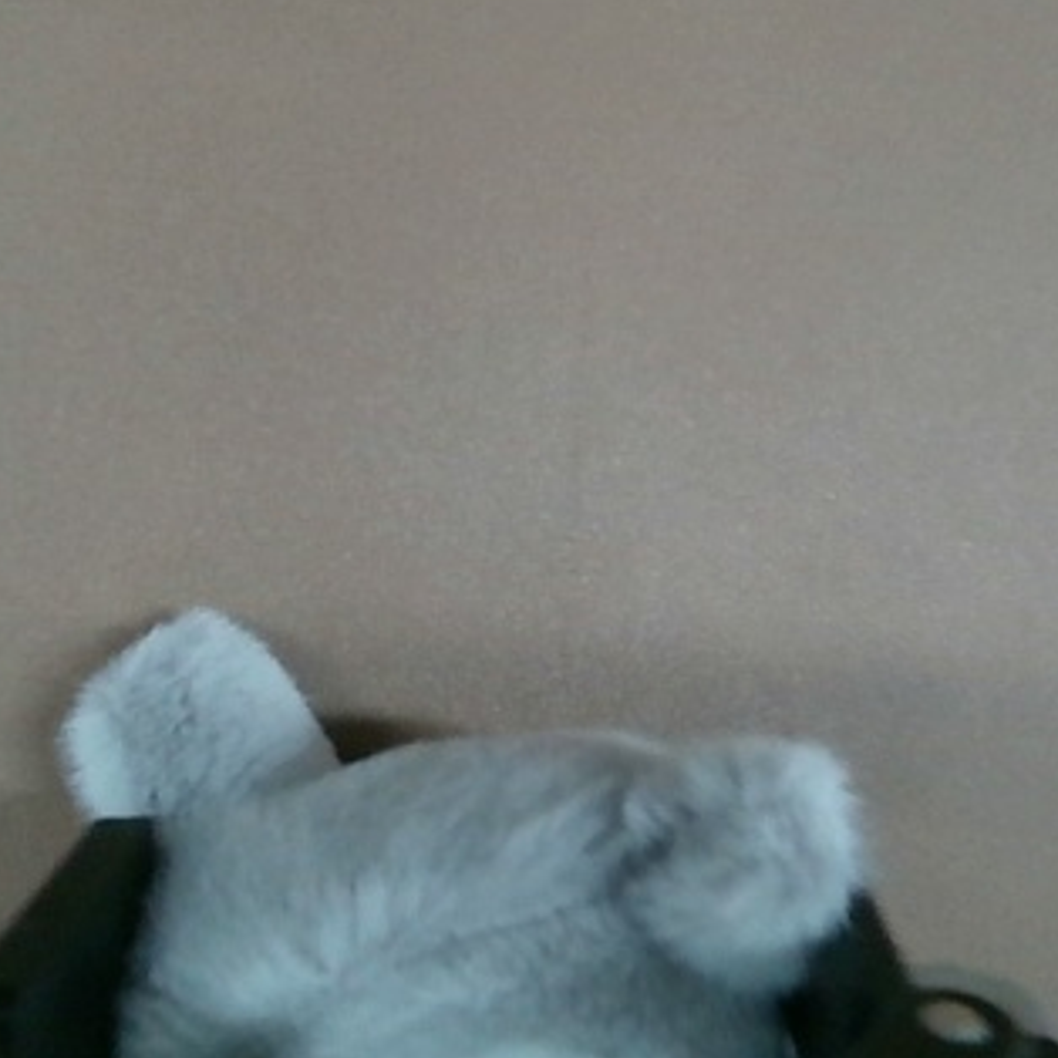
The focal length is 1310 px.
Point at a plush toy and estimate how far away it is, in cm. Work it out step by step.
Position in the image: (466, 975)
Endpoints: (147, 915), (837, 925)
Apparent size = √((837 - 147)² + (925 - 915)²) = 690 px
Real size ≈ 7.4 cm
Distance from the camera = focal length × real size / apparent size = 1310 × 7.4 / 690 = 14.0 cm
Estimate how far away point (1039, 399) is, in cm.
22.7
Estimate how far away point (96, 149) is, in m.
0.180
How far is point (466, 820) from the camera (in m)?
0.140
